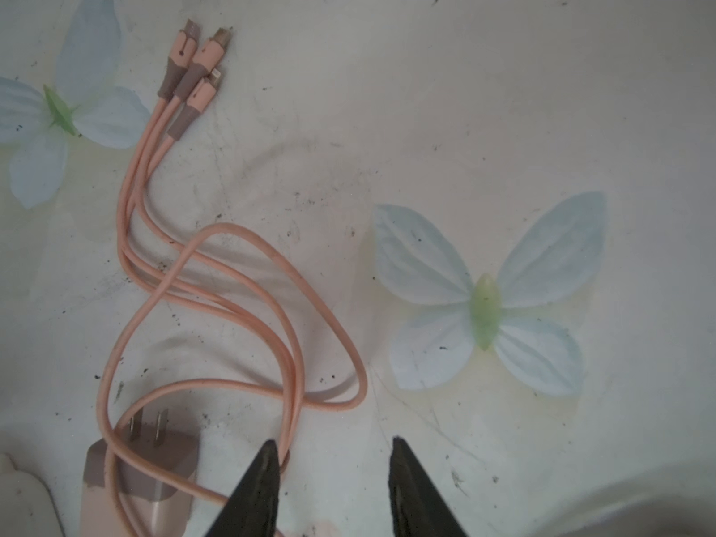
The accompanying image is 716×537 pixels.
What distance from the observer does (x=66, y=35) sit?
0.157 m

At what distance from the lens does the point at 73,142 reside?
153 mm

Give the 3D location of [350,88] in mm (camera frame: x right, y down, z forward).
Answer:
(-4, -82, 152)

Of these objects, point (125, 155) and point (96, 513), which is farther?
point (125, 155)

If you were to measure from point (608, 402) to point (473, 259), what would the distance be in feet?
0.274

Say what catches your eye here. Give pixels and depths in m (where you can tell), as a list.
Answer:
- plug (139, 484): 0.117 m
- pink cable (294, 372)

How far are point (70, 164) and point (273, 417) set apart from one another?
167 millimetres

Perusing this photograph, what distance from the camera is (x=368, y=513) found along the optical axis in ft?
0.459

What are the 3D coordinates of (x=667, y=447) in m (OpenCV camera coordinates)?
(0.136, 0.074, 0.140)

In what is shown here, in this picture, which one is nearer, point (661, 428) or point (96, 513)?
point (96, 513)

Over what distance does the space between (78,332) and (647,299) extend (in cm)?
27.8

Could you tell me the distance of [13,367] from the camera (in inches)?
5.80

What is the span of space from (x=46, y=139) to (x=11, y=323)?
9.7 centimetres

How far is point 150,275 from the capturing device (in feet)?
0.485

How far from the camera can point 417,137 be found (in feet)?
0.492

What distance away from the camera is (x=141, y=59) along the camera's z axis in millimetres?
155

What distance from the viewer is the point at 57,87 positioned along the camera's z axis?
155 millimetres
